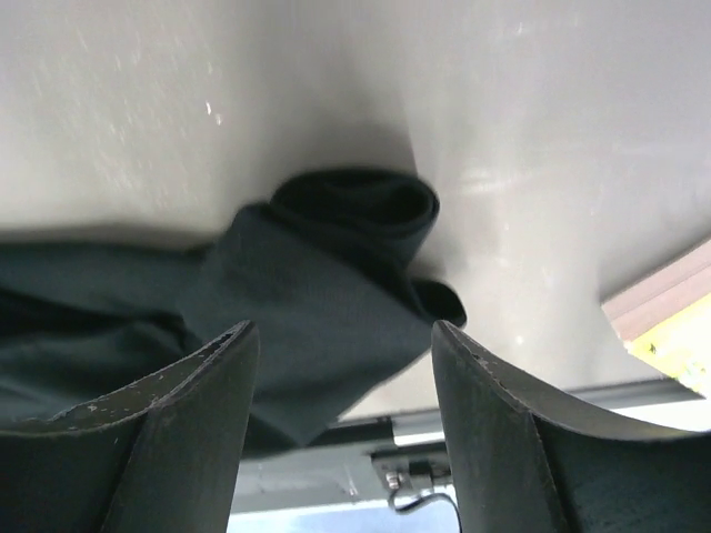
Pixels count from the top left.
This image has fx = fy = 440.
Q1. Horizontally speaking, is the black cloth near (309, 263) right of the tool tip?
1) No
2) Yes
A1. 1)

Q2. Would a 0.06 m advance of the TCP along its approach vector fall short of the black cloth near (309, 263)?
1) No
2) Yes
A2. 1)

